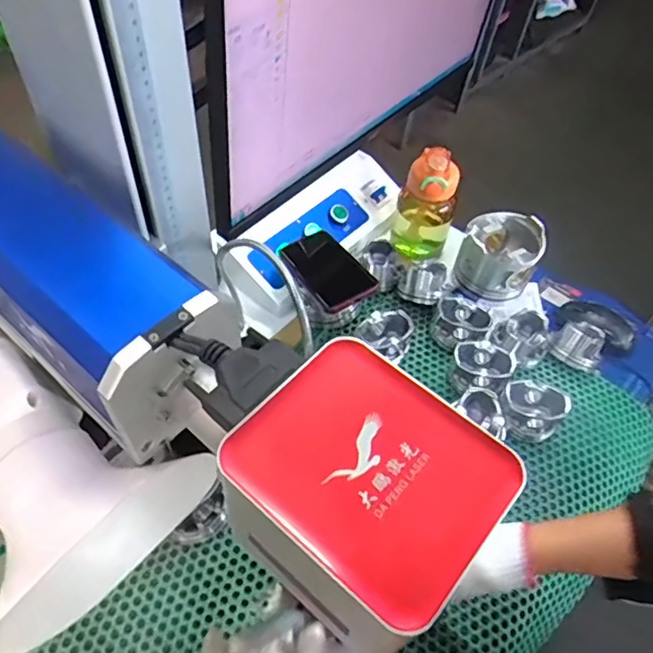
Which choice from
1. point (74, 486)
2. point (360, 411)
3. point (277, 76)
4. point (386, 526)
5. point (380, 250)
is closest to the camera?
point (386, 526)

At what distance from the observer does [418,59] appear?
0.98 metres

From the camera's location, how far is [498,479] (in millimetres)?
262

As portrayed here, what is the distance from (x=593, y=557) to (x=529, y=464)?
0.793ft

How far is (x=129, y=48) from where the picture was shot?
359 mm

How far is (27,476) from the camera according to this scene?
0.38 m

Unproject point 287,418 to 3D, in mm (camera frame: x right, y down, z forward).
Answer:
(-19, 45, 272)

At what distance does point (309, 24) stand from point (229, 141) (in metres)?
0.72

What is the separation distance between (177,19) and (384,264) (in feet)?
1.61

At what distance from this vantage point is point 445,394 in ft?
2.41

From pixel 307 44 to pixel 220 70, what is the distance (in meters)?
0.78

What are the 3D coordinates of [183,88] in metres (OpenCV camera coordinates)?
(-0.106, -0.177, 0.416)

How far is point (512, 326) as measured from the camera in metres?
0.77

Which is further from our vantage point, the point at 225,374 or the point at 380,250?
the point at 380,250

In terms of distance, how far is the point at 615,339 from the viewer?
2.675 feet

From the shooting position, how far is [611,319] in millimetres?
831

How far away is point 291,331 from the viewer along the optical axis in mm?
806

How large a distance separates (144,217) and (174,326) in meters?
0.17

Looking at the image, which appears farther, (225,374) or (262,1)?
(262,1)

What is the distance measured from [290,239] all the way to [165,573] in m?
0.48

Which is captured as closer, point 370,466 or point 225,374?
point 370,466

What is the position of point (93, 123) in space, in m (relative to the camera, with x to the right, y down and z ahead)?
(-0.168, -0.147, 0.404)

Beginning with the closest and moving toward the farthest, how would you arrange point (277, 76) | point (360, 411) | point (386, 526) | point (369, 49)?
1. point (386, 526)
2. point (360, 411)
3. point (277, 76)
4. point (369, 49)
